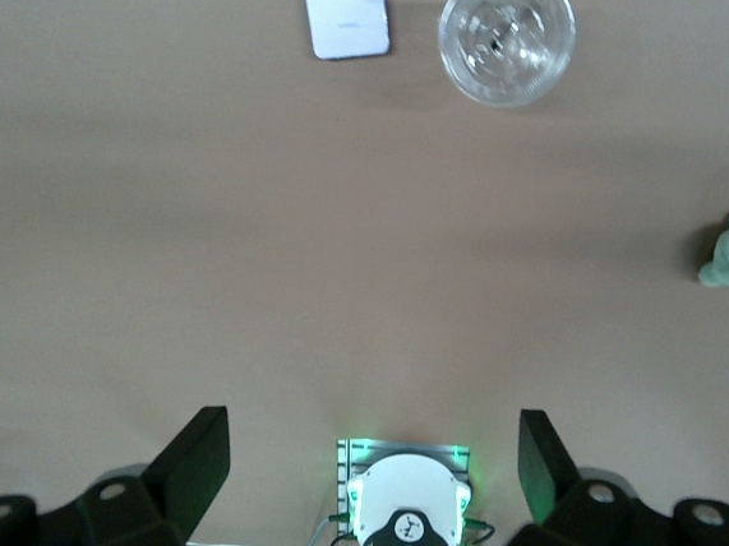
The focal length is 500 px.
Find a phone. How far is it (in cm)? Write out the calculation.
Position in the image: (344, 8)
Edges: (306, 13), (386, 4)
Size in pixels = sqrt((386 - 306)**2 + (13 - 4)**2) = 81 px
True size ~ 7.9 cm
Distance = focal length * true size / size in pixels = 500 * 7.9 / 81 = 48.8 cm
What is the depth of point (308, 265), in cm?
61.0
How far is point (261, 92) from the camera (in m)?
0.524
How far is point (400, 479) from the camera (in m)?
0.685
